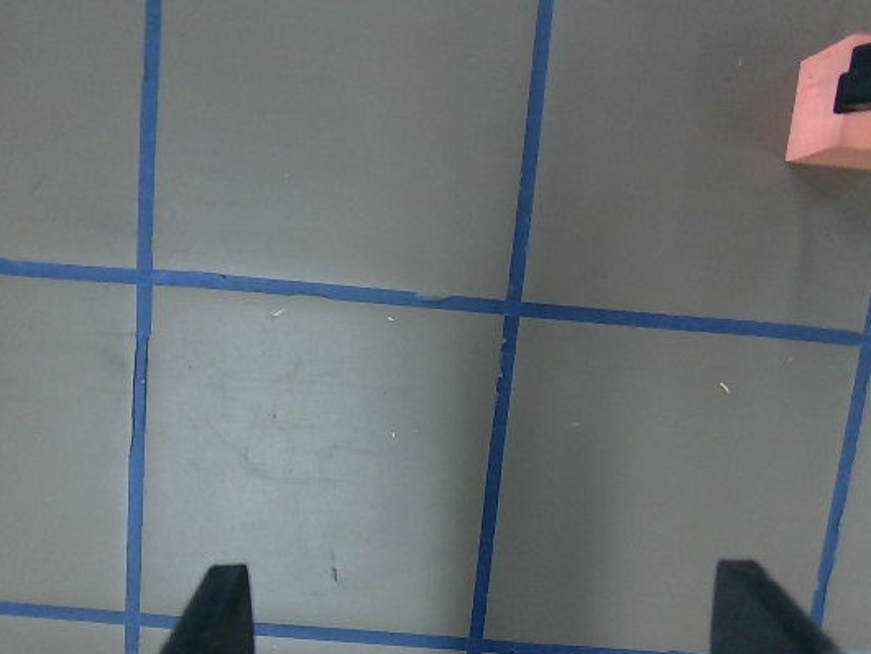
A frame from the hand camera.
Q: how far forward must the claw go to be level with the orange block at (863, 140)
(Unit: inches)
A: 12.2
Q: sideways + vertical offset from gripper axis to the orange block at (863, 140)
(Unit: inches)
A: 9.0 right / 4.8 up
